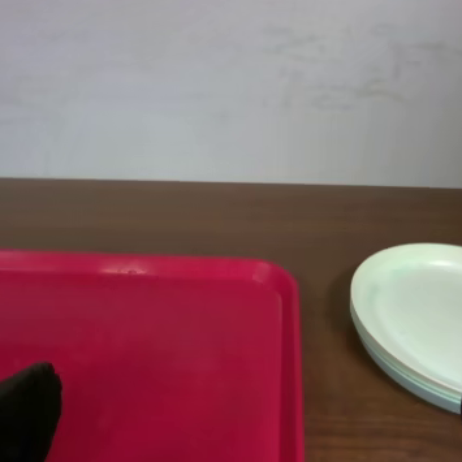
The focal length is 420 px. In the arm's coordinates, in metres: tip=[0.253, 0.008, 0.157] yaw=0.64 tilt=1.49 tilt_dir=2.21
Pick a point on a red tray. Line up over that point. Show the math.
Red tray: at (165, 335)
Spot straight below the gripper: below the image
Gap right in the image ≈ -0.077 m
Gap up in the image ≈ 0.193 m
Image right, in the arm's axes = (cos(yaw), sin(yaw)) = (cos(0.64), sin(0.64)) = (0.802, 0.597)
Image up, in the arm's axes = (-sin(yaw), cos(yaw)) = (-0.597, 0.802)
Move = gap right · image right + gap up · image up = -0.077 · (0.802, 0.597) + 0.193 · (-0.597, 0.802) = (-0.177, 0.109) m
Target = tip + move = (0.253, 0.008) + (-0.177, 0.109) = (0.076, 0.117) m
Length of the move = √((-0.177)² + 0.109²) = 0.208 m
Lined up to begin with (within 0.02 m)? 0.208 ≥ 0.02, so no
